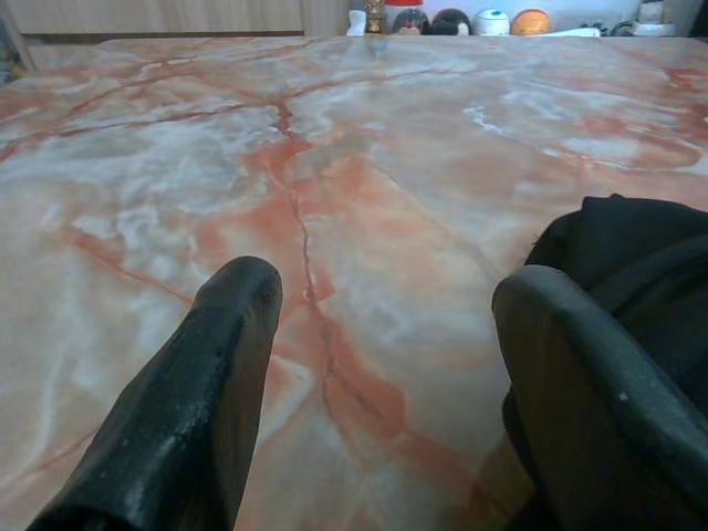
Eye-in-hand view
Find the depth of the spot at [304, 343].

Along the camera's viewing axis, the spot at [304, 343] is 17.0 cm out.

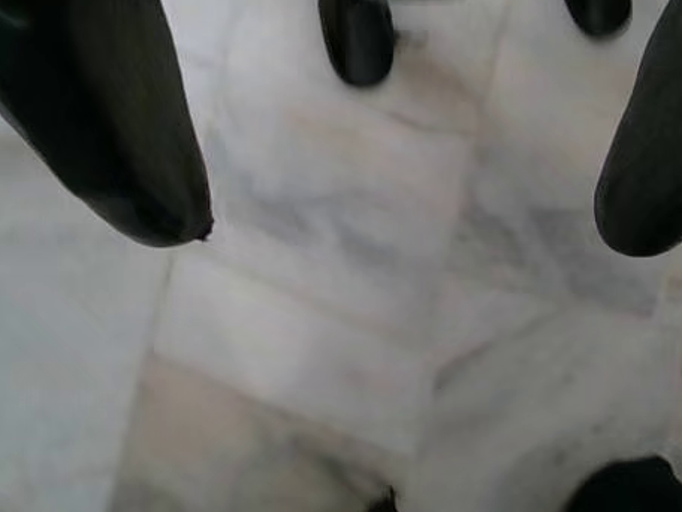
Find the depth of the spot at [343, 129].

Along the camera's viewing axis, the spot at [343, 129] is 63.5 cm out.

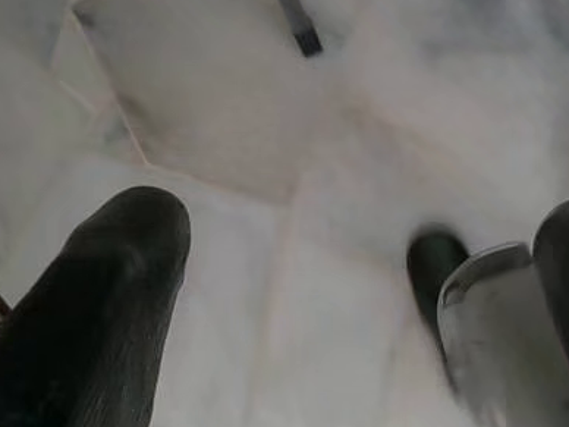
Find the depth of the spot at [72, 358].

Along the camera's viewing axis, the spot at [72, 358] is 6.4 cm out.

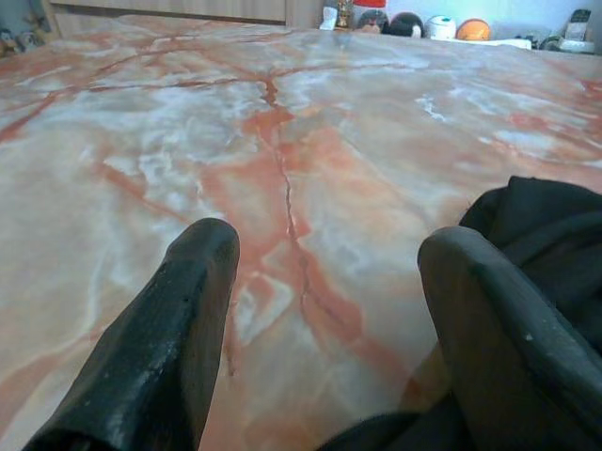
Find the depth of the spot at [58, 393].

Along the camera's viewing axis, the spot at [58, 393] is 12.6 cm out.

